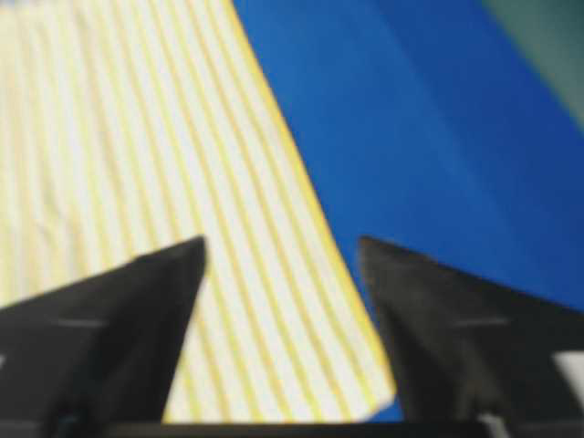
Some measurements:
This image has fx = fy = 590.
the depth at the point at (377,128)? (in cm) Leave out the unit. 39.6
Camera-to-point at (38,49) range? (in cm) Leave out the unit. 43.7
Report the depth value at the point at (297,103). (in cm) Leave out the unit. 40.9
